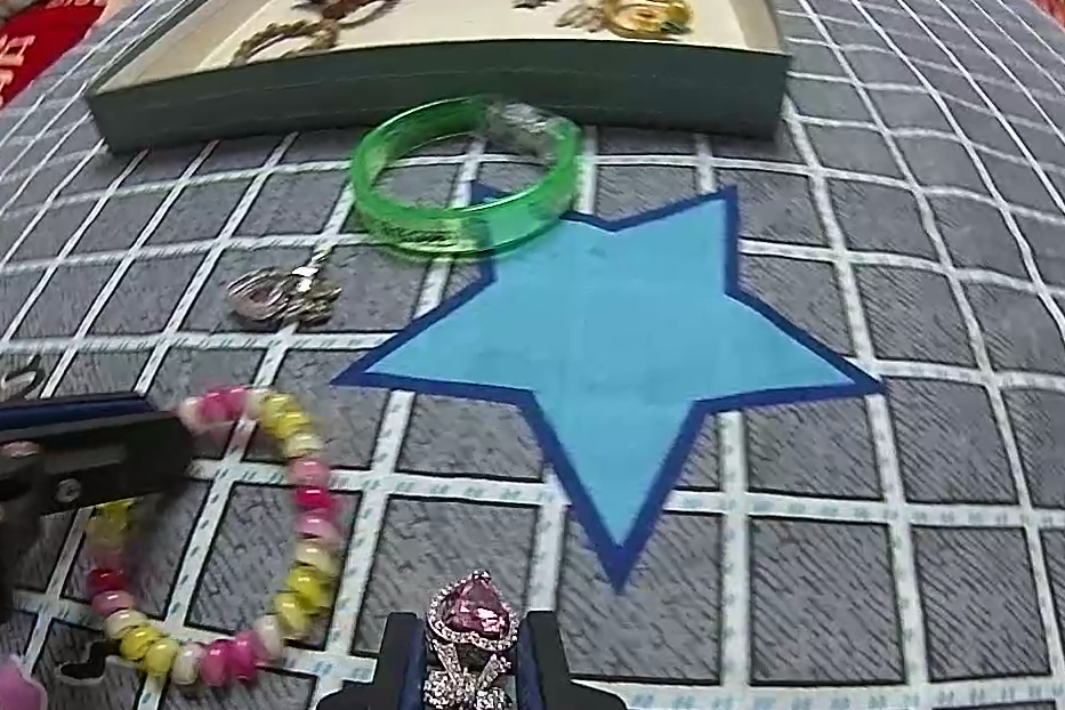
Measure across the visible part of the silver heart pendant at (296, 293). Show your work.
Real size ≈ 2.9 cm
Opposite edges: (235, 316), (330, 282)
Size in pixels = √((330 - 235)² + (316 - 282)²) = 101 px
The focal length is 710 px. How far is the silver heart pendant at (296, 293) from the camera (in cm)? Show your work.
Depth = focal length × real size / size in pixels = 710 × 2.9 / 101 = 20.4 cm
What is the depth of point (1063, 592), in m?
0.116
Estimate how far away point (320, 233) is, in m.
0.212
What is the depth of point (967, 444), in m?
0.141
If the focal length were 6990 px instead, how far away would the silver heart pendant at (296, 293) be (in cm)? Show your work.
Depth = focal length × real size / size in pixels = 6990 × 2.9 / 101 = 200.7 cm
